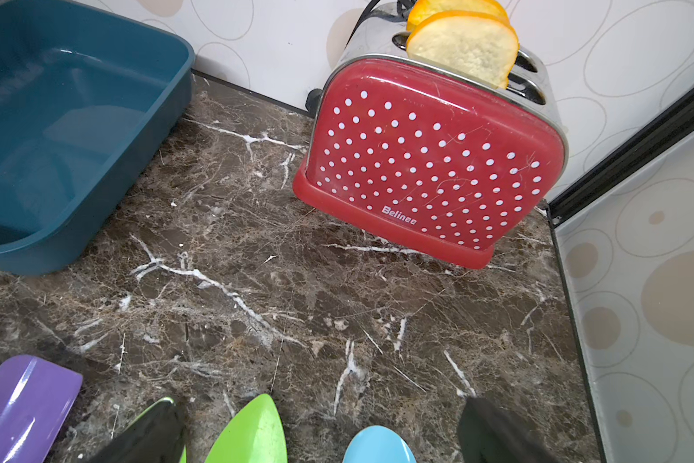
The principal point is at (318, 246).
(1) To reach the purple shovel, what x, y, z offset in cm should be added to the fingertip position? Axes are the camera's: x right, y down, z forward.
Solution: (-24.5, 9.0, 13.2)
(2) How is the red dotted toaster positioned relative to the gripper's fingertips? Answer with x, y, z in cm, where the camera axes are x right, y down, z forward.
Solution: (11.1, -12.9, 20.0)
